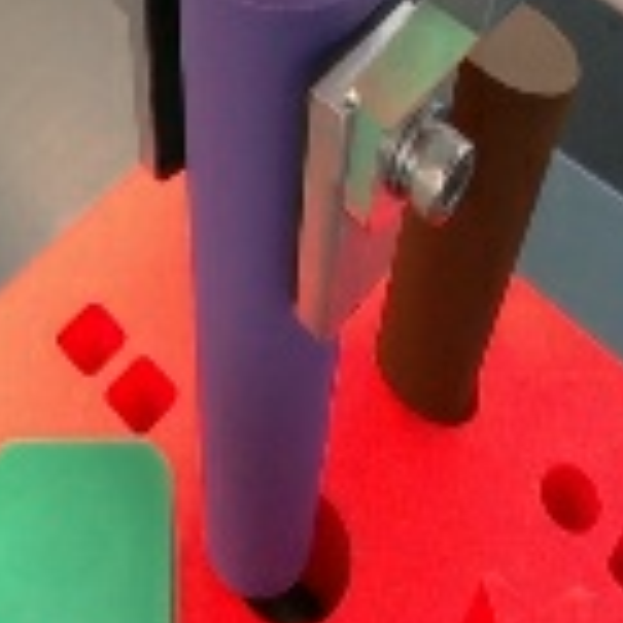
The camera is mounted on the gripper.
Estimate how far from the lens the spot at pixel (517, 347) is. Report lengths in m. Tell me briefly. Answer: About 0.280m from the camera.
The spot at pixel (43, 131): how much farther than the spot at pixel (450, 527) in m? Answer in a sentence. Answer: That's about 0.132m.
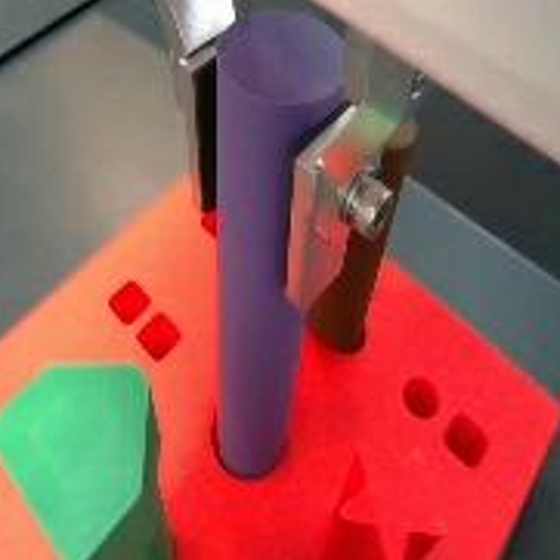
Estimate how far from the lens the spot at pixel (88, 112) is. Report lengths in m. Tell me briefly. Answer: About 0.410m from the camera.
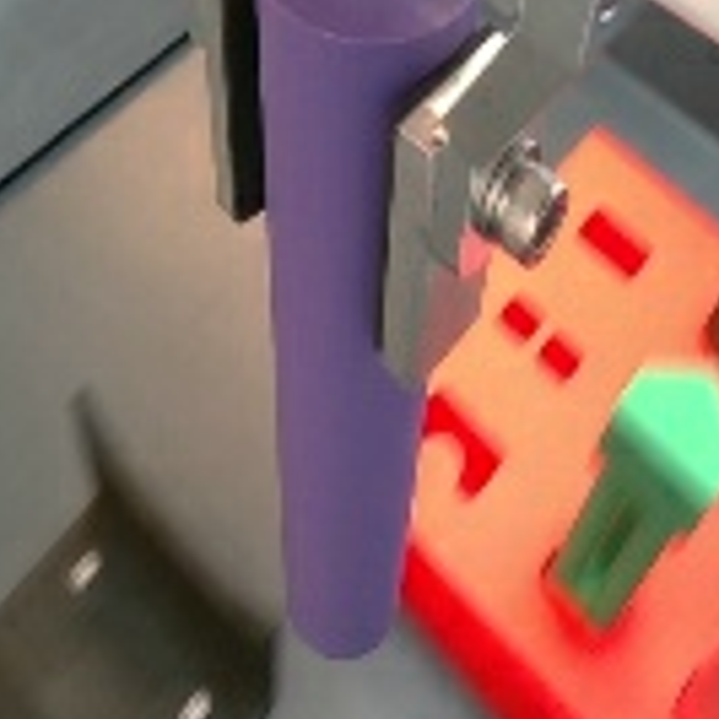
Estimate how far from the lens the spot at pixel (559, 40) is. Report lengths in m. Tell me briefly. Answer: About 0.102m from the camera.
